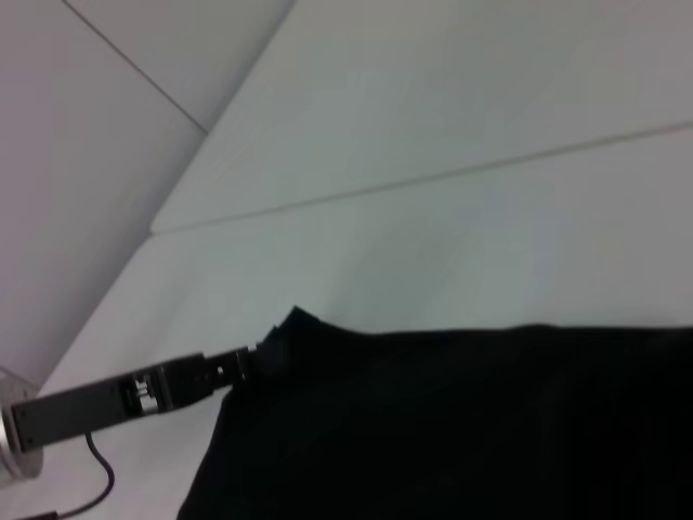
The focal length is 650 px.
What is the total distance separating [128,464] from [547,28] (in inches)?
17.81

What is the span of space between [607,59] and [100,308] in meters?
0.590

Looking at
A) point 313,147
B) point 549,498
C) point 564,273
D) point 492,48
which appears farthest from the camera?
point 313,147

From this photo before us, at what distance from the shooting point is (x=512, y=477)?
0.914 ft

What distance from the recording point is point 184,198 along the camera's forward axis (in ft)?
2.601

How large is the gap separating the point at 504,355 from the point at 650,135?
0.479ft

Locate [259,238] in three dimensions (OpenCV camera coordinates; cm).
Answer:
(-8.5, -2.1, 59.2)

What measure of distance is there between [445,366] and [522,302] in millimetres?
52

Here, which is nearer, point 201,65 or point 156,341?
point 156,341

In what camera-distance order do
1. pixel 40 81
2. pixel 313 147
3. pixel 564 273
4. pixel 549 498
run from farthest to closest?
pixel 40 81
pixel 313 147
pixel 564 273
pixel 549 498

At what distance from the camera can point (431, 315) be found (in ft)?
1.243

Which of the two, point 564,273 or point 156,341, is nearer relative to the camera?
point 564,273

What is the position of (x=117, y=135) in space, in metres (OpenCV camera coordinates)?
(-0.295, -0.158, 0.829)

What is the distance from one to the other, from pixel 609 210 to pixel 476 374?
10.9cm

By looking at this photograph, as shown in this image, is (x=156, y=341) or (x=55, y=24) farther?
(x=55, y=24)

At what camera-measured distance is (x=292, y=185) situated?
614 millimetres

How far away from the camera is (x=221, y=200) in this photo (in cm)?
71.0

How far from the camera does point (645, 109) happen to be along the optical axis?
0.369 m

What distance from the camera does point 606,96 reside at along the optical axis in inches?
15.65

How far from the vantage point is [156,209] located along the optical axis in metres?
0.865

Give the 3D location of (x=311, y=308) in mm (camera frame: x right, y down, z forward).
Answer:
(-30, 33, 464)

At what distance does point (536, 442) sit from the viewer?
11.03 inches

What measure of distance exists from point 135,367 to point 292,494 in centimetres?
29.0
